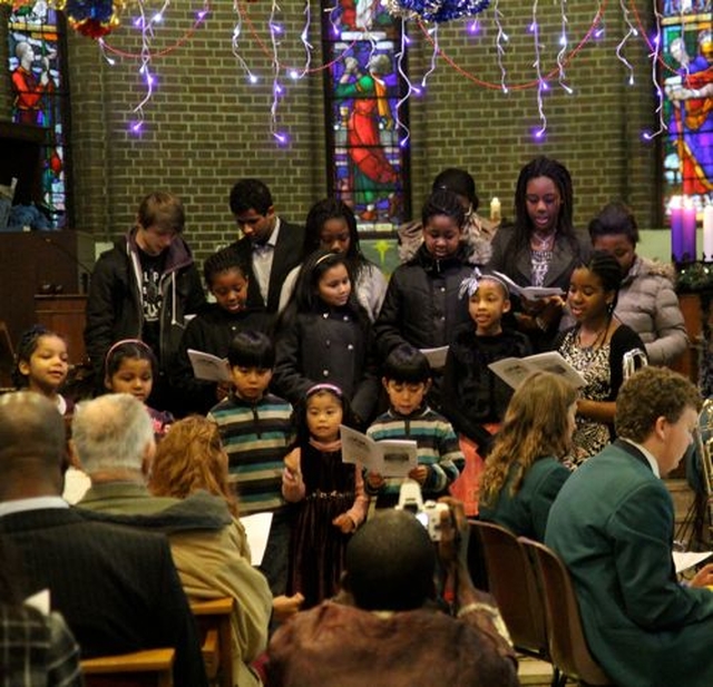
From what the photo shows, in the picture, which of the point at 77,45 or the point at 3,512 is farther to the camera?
the point at 77,45

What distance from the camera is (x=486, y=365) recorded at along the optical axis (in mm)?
6590

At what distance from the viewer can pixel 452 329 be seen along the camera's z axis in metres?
6.89

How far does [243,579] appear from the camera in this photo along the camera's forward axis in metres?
4.22

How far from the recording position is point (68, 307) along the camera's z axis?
31.8 ft

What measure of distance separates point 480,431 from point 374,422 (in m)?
0.44

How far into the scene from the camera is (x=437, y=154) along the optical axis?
44.5ft

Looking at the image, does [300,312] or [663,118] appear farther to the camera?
[663,118]

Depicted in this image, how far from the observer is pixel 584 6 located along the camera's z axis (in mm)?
13430

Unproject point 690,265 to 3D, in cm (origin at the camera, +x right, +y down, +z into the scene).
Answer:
(186, -44, 905)

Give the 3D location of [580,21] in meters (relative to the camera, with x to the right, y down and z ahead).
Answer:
(1.86, -2.67, 13.45)

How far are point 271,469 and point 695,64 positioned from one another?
8458 mm

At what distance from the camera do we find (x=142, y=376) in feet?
20.6

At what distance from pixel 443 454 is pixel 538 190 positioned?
4.61 ft

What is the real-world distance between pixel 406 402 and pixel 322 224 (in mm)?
1238

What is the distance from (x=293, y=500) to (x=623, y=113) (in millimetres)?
8167

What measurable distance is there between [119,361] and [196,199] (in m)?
6.94

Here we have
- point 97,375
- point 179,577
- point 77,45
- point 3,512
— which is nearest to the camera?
point 3,512

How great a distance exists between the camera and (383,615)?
115 inches

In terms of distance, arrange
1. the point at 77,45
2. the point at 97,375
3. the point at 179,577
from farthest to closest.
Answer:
the point at 77,45
the point at 97,375
the point at 179,577

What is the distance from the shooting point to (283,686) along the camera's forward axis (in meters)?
3.01

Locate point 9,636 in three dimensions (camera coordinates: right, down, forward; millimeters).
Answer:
(-451, 381, 2107)

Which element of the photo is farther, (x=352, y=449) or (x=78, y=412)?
(x=352, y=449)
